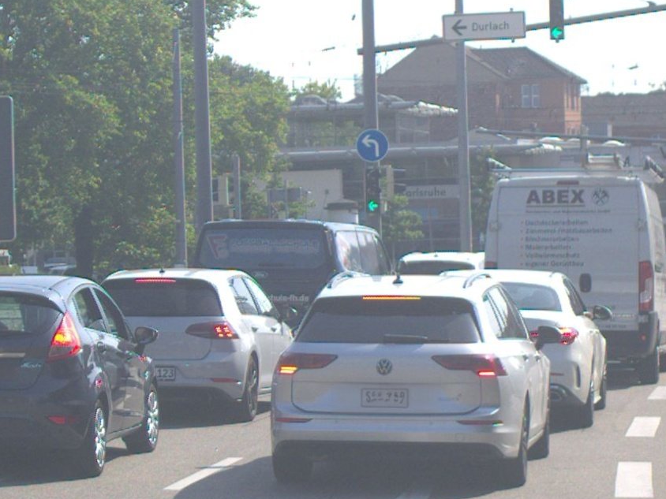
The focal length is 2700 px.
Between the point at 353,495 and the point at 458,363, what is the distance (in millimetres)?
1102

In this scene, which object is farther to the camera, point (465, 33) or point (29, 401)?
point (465, 33)

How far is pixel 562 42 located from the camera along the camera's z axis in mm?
49220

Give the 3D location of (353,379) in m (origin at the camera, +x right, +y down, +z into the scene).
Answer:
(0.14, 0.85, 17.81)

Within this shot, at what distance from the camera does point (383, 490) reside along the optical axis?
60.0ft

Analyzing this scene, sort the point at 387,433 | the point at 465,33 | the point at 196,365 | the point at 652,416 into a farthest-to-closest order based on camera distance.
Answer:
the point at 465,33, the point at 652,416, the point at 196,365, the point at 387,433

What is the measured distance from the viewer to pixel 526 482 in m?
18.4

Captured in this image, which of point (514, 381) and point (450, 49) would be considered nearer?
point (514, 381)

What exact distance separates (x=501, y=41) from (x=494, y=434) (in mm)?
31752

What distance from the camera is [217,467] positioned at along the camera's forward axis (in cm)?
2011

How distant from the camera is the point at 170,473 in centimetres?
1963

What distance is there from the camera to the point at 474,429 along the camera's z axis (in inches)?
693

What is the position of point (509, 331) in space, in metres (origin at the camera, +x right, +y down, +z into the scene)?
(1.18, 0.55, 18.25)

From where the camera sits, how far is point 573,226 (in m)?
32.5

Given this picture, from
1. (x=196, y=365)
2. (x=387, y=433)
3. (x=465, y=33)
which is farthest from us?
(x=465, y=33)

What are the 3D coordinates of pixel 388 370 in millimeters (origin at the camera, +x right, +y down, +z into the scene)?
(363, 790, 17744)

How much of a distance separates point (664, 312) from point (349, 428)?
1498 cm

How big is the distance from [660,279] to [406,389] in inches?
591

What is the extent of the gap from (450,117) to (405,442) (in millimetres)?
31853

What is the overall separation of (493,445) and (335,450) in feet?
3.43

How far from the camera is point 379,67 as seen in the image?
49.3 metres

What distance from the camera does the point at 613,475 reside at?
64.7 ft
